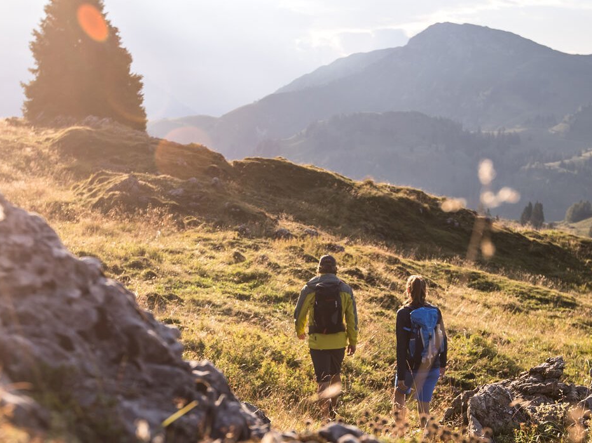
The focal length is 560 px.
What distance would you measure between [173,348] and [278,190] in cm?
3241

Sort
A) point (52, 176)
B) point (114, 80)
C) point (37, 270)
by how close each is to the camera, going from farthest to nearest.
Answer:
point (114, 80) > point (52, 176) > point (37, 270)

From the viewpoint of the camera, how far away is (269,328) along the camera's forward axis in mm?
15145

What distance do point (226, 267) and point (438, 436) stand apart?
13597mm

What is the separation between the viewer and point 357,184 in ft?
130

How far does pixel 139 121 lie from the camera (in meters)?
51.3

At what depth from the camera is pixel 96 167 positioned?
33.9m

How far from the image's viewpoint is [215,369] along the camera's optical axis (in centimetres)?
518

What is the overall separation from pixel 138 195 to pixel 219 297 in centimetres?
1228

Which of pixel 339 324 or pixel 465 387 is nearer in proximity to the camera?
pixel 339 324

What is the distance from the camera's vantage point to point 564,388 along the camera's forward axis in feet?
33.0

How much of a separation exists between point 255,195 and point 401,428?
2835 cm

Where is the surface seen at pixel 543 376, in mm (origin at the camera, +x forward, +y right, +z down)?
(10608, 4815, 3011)

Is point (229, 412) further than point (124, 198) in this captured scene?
No

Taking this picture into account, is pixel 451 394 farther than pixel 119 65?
No

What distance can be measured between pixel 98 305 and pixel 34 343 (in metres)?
0.73

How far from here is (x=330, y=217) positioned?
110ft

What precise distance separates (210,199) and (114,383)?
2559 centimetres

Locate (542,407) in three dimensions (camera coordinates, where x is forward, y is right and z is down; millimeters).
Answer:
(8952, 4042, 3052)

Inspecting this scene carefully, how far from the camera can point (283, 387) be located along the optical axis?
1134 centimetres

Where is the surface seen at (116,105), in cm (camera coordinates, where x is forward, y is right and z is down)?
(5013, -1593, -1031)

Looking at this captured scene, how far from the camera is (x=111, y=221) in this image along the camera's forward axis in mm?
23964

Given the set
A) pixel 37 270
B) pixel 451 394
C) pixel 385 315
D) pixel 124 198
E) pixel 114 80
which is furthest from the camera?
pixel 114 80
